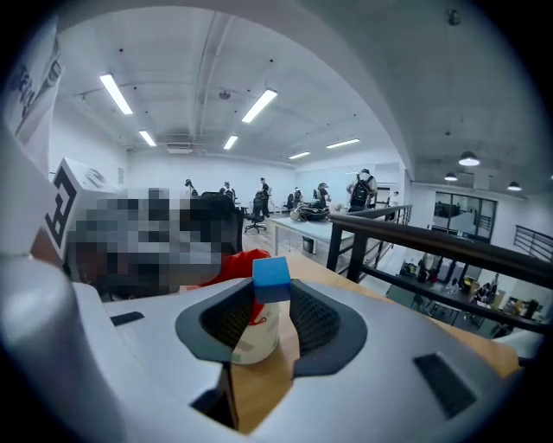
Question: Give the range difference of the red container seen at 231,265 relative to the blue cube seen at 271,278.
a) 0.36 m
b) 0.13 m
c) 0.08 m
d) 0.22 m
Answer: d) 0.22 m

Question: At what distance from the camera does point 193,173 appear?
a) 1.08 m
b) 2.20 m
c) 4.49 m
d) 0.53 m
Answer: c) 4.49 m

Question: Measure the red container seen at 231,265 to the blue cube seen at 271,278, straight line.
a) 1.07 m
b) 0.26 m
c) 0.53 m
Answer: b) 0.26 m

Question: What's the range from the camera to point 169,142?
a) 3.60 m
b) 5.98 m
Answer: a) 3.60 m

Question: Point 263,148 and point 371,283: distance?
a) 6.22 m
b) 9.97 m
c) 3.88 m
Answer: a) 6.22 m

